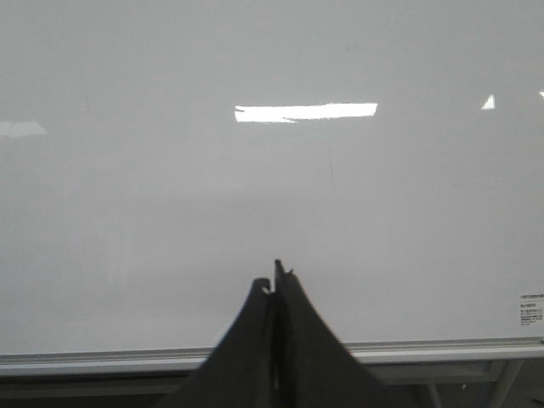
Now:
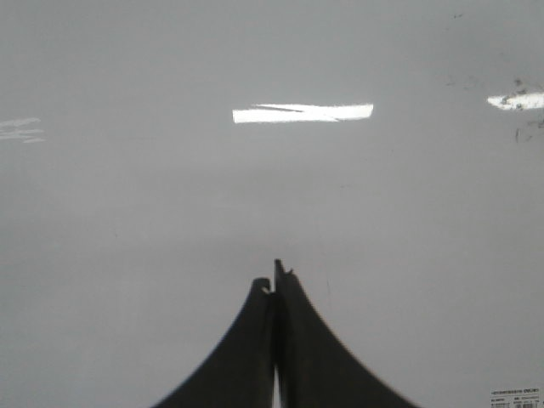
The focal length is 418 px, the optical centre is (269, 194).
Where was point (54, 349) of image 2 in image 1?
[16, 239]
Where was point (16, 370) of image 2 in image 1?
out of view
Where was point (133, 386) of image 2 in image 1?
[105, 282]
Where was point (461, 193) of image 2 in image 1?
[484, 55]
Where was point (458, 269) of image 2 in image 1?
[480, 146]
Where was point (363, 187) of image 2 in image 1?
[370, 49]
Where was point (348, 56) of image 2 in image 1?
out of view
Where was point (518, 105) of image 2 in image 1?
out of view
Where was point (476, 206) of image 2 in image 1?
[500, 71]
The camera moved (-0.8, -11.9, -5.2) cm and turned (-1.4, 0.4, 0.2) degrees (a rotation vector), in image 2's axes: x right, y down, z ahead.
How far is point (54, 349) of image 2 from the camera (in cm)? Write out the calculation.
Match in image 1: (16, 239)
Lens distortion: small
Corrected for the turn = (16, 239) rotated by (1.4, -0.4, -0.2) degrees = (13, 230)
Parallax in y = 230 - 349 = -119 px
Pixels from centre = 230 - 194 = 36 px
Depth = (focal length * move down - pixels from centre * move ahead) / parallax = (418 * (-11.9) - 36 * (-5.2)) / (-119) = (-4974.2 - (-187.2)) / (-119) = -4787 / (-119) = 40.2 cm
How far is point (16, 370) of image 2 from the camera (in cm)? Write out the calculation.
Match in image 1: out of view, so can't triangulate
Estimated depth ~ 40.8 cm
